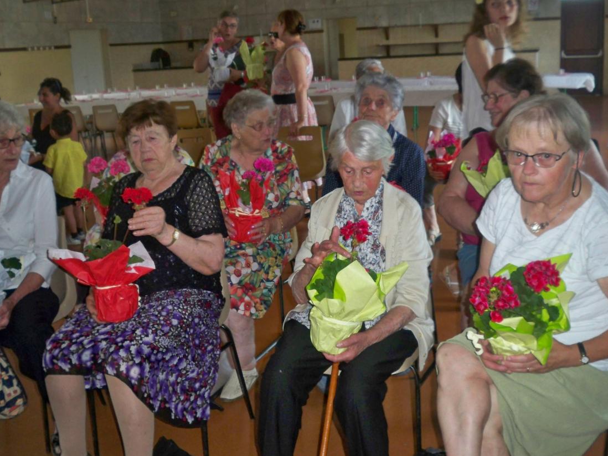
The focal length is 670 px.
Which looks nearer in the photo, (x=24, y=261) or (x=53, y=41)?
(x=24, y=261)

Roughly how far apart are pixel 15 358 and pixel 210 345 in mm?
1776

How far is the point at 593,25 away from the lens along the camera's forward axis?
1559 centimetres

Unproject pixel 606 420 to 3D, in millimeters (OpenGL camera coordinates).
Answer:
(882, -561, -1958)

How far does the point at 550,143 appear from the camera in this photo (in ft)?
6.29

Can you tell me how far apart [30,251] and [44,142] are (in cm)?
365

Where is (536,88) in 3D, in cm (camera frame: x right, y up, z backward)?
(96, 57, -277)

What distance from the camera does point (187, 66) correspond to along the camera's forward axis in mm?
17376

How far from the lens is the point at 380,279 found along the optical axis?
2.01m

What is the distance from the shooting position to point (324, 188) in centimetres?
304

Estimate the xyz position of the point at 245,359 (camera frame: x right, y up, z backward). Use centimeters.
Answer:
(-29, -64, -322)

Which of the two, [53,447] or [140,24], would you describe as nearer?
[53,447]

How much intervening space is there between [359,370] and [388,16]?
640 inches

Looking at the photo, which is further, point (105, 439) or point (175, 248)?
point (105, 439)

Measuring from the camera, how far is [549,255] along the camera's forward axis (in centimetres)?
199

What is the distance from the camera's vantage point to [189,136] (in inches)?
261

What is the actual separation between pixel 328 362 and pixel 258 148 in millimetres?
1316

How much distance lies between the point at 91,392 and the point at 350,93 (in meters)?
7.55

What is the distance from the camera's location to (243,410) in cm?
300

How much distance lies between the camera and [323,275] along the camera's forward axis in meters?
1.95

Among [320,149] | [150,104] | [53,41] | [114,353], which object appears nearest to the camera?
[114,353]

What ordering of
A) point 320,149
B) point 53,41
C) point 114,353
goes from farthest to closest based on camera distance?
point 53,41 > point 320,149 > point 114,353

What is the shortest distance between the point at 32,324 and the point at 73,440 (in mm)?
496
